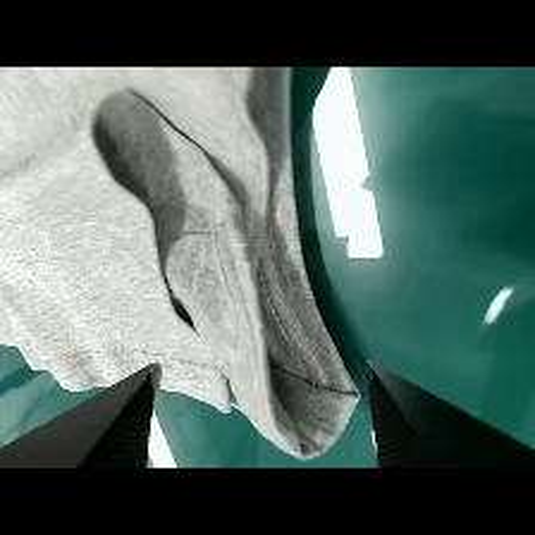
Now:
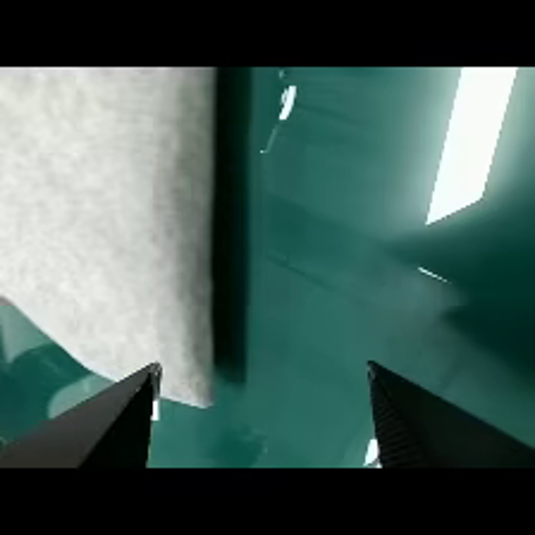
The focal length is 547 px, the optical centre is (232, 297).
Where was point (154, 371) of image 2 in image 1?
on the gripper
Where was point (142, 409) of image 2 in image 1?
on the gripper
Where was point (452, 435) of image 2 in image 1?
on the gripper
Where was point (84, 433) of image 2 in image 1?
on the gripper
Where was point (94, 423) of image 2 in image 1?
on the gripper
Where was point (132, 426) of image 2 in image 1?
on the gripper
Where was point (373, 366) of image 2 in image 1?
on the gripper
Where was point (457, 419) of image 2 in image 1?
on the gripper
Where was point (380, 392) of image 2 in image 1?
on the gripper
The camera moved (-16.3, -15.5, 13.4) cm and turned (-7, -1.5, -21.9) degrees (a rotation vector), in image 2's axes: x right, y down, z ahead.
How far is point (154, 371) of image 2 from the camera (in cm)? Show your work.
Same point in image 1: it moves with the camera, so can't triangulate
Depth by eye: about 16.5 cm
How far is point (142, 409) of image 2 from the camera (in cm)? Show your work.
Same point in image 1: it moves with the camera, so can't triangulate
Depth by eye: about 15.0 cm
